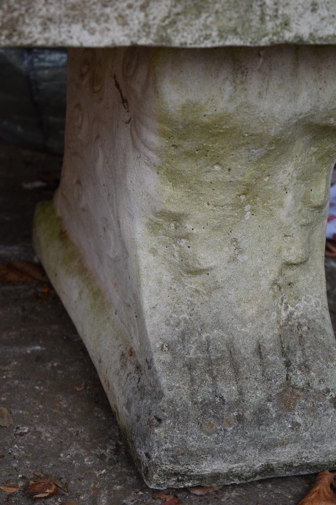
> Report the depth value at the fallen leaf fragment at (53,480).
958 millimetres
